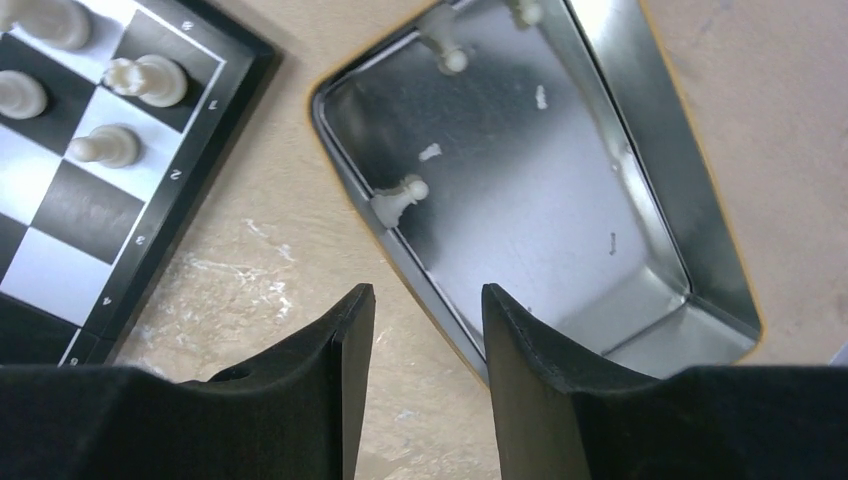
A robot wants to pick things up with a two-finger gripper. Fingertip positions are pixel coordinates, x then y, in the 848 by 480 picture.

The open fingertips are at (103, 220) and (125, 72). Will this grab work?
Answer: No

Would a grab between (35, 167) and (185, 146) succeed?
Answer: Yes

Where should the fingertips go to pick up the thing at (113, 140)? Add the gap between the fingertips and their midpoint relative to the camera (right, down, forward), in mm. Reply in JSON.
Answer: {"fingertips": [[67, 157], [151, 138]], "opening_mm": 31, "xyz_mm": [-118, -37, 158]}

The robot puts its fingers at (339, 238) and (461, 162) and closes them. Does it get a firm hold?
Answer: Yes

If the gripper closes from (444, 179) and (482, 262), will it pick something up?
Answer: No

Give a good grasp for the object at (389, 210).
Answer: [[360, 157], [428, 234]]

